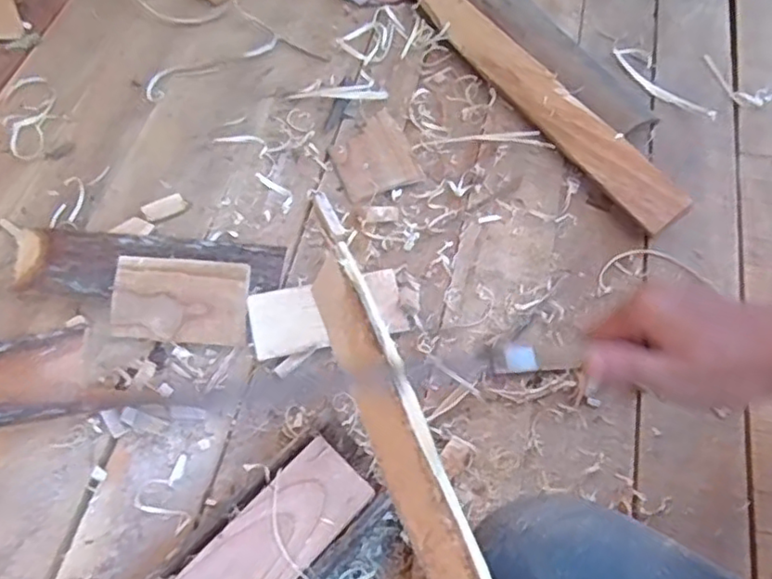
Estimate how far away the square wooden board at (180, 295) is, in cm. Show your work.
Edge pixels: (110, 297), (247, 306)
True size ≈ 12.3 cm
Size in pixels = √((247 − 110)² + (306 − 297)²) = 137 px
Focal length ≈ 640 px
Distance from the camera = focal length × true size ÷ size in pixels = 640 × 12.3 ÷ 137 = 57.5 cm
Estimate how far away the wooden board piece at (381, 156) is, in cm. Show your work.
Edge pixels: (345, 120), (376, 195)
True size ≈ 8.7 cm
Size in pixels = √((376 − 345)² + (195 − 120)²) = 81 px
Distance from the camera = focal length × true size ÷ size in pixels = 640 × 8.7 ÷ 81 = 68.7 cm
